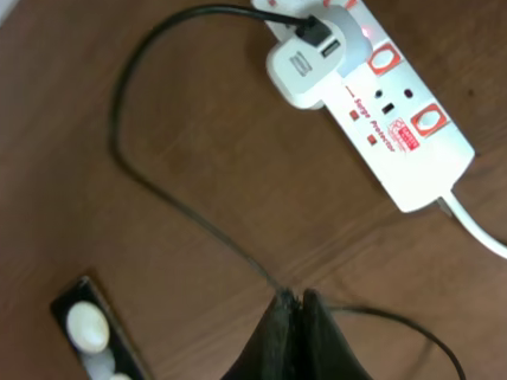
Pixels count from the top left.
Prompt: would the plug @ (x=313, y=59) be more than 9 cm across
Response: No

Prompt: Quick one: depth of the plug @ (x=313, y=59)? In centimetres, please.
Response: 25.3 cm or so.

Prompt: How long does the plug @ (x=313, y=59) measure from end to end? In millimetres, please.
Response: It measures roughly 67 mm.

